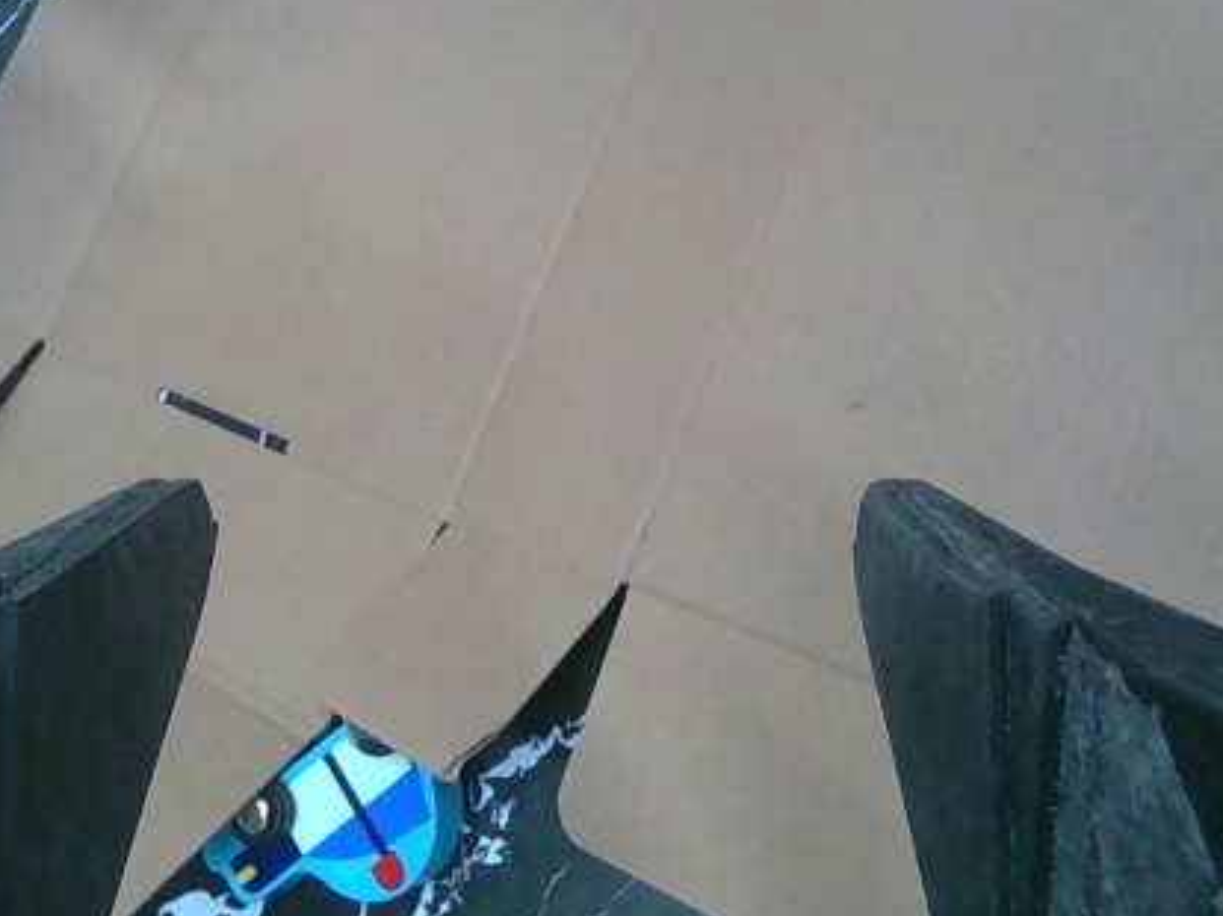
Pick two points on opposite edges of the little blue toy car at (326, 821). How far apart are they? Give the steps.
True size ≈ 4.2 cm
Edges: (280, 775), (399, 894)
Size in pixels = √((399 − 280)² + (894 − 775)²) = 168 px
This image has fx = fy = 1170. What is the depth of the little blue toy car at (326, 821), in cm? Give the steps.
Depth = focal length × true size ÷ size in pixels = 1170 × 4.2 ÷ 168 = 29.2 cm
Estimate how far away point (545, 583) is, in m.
0.292
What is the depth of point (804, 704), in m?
0.257
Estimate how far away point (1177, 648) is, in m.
0.086
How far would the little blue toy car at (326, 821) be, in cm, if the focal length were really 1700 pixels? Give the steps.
Depth = focal length × true size ÷ size in pixels = 1700 × 4.2 ÷ 168 = 42.5 cm
